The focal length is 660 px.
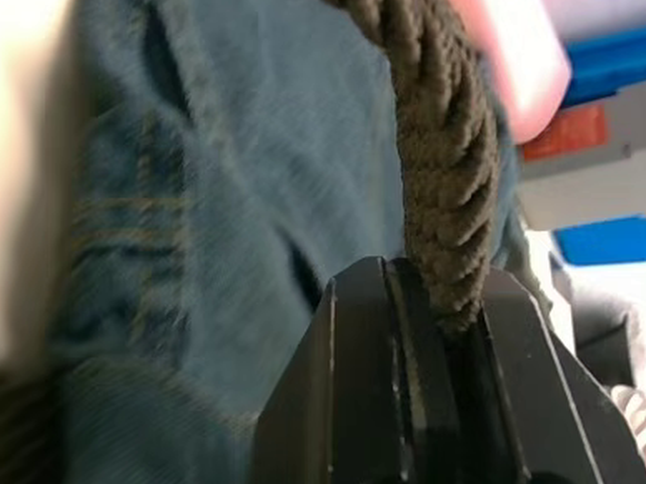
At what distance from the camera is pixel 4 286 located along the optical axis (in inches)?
4.90

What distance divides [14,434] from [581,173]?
0.589 metres

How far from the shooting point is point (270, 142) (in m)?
0.197

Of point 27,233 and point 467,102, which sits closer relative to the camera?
point 467,102

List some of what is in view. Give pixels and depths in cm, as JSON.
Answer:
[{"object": "braided strap", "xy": [423, 128], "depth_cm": 6.9}]

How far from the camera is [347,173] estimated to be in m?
0.235

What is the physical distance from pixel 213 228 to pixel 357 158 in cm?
10.1

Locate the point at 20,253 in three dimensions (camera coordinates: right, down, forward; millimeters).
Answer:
(-58, 2, 129)

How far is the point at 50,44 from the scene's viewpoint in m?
0.145

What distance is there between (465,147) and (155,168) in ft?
0.316

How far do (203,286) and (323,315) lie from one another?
86mm

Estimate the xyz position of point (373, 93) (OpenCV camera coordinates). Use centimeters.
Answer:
(2.1, -6.0, 27.0)

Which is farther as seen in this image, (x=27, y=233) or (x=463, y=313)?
(x=27, y=233)

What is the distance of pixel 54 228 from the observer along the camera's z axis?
0.450 feet

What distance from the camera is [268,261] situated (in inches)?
6.99

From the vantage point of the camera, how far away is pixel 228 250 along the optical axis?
16.2cm

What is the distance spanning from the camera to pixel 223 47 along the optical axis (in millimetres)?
180

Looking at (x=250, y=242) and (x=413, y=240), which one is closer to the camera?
(x=413, y=240)
